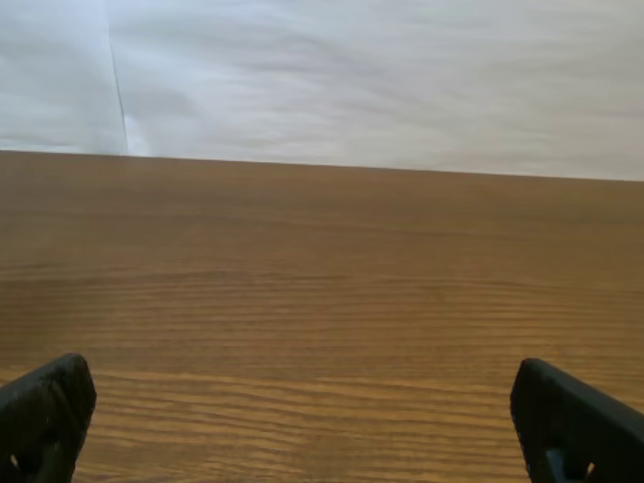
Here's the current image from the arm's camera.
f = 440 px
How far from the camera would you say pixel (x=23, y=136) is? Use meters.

0.600 meters

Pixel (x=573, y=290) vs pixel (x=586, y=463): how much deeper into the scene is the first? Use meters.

0.359 meters

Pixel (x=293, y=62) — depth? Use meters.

0.565 meters

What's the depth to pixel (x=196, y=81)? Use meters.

0.572 meters

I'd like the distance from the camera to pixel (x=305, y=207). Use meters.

0.538 meters

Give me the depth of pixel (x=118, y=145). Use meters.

0.614 meters

